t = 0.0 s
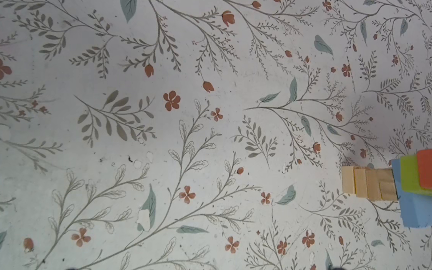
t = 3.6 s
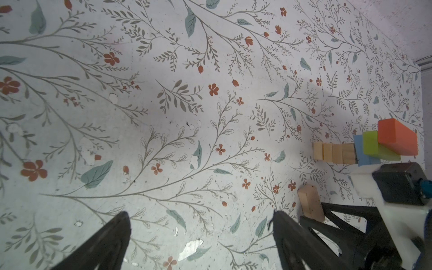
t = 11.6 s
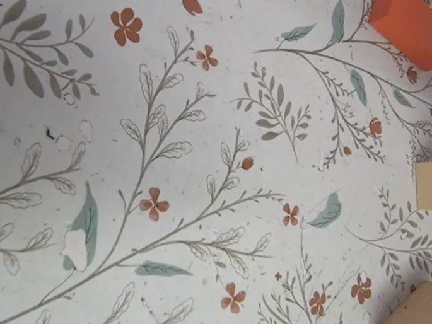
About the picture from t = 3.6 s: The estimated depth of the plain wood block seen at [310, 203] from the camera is 24.8 cm.
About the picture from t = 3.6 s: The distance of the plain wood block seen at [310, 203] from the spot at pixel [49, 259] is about 33.5 cm.
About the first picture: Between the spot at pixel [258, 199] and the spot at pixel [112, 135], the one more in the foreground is the spot at pixel [112, 135].
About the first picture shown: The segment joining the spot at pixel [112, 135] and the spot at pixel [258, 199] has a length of 14.8 cm.
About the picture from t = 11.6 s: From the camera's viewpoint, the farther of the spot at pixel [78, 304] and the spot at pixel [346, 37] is the spot at pixel [346, 37].
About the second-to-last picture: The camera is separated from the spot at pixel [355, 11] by 37.5 cm.
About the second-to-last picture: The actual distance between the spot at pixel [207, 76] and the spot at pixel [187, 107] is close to 5.3 cm.
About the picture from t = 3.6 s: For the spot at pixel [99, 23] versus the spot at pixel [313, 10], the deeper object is the spot at pixel [313, 10].
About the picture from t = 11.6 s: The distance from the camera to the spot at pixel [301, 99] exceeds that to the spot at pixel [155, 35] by 5.1 cm.
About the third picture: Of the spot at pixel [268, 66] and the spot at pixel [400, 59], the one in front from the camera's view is the spot at pixel [268, 66].
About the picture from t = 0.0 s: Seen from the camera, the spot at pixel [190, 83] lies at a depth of 24.3 cm.
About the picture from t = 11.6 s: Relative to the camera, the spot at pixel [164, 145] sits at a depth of 20.4 cm.
